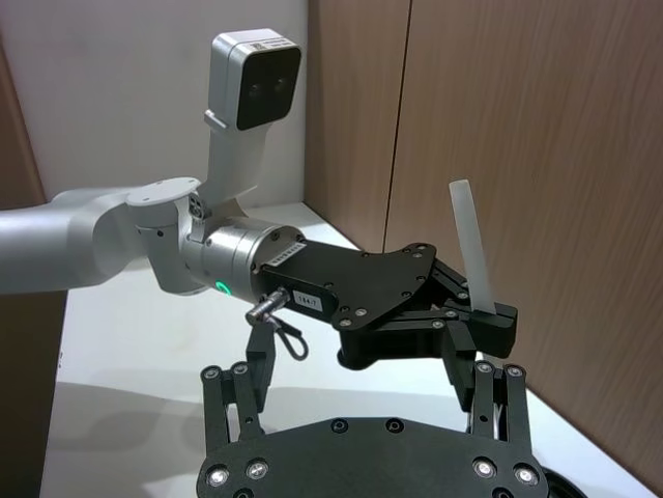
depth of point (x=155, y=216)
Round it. around 28 cm
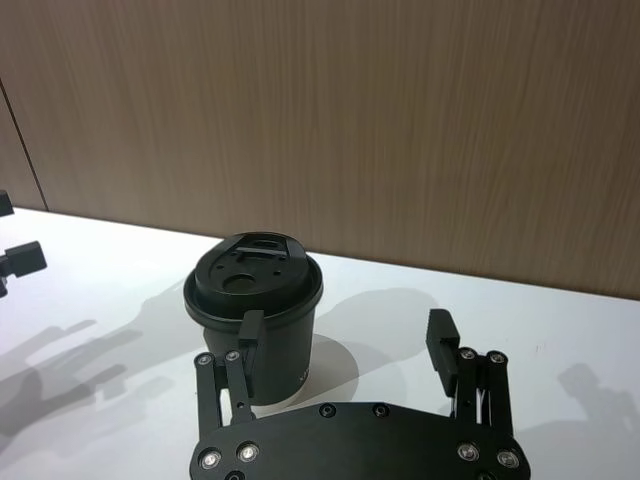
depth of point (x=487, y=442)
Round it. around 10 cm
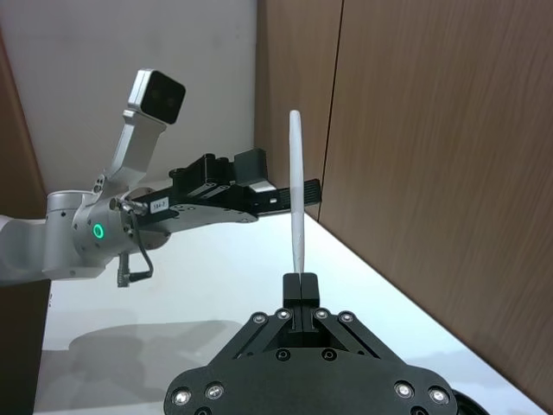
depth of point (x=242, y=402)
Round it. around 10 cm
